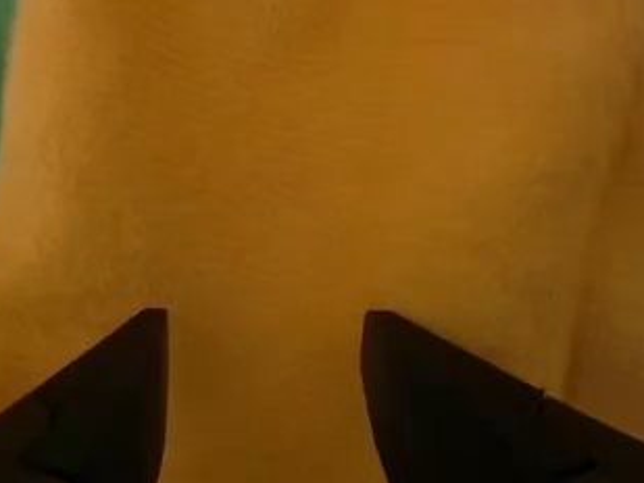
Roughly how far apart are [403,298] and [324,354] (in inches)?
0.63

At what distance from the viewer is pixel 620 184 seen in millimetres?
102

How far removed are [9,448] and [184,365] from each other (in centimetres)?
5.4

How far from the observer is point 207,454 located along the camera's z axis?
0.113 meters

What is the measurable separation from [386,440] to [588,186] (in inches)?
1.80

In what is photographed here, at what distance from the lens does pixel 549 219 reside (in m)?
0.102

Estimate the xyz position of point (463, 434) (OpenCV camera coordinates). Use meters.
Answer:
(0.015, 0.021, 0.077)

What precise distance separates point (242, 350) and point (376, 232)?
2.9cm

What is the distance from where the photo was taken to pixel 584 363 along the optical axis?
0.349ft

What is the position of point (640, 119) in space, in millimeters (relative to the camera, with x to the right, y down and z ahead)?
(44, -17, 101)

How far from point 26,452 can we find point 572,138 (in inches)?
3.21

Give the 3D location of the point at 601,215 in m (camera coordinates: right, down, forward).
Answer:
(0.039, -0.004, 0.103)

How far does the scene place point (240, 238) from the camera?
111 mm

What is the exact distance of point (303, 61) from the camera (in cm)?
10.8

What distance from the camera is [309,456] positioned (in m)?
0.114

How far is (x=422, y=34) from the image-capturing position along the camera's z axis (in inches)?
4.15

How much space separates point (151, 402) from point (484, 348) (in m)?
0.051

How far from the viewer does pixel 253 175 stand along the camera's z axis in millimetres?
110
